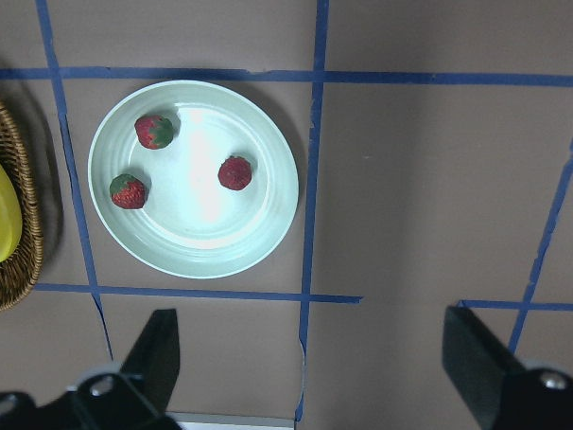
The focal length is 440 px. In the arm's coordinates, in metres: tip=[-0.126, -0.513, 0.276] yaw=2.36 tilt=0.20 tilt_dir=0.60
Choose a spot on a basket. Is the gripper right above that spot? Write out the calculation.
Basket: at (31, 230)
Going straight down, the gripper lands at: (307, 136)
Error right in the picture ≈ -0.267 m
Error up in the picture ≈ -0.082 m
Picture right, in the arm's axes = (cos(yaw), sin(yaw)) = (cos(2.36), sin(2.36)) = (-0.710, 0.704)
Picture up, in the arm's axes = (-sin(yaw), cos(yaw)) = (-0.704, -0.710)
Move = error right × picture right + error up × picture up = -0.267 × (-0.710, 0.704) + (-0.082) × (-0.704, -0.710) = (0.247, -0.130) m
Target = tip + move = (-0.126, -0.513) + (0.247, -0.130) = (0.121, -0.643) m
Length of the move = √(0.247² + (-0.130)²) = 0.279 m
Lined up (within 0.02 m)? 0.279 ≥ 0.02, so no
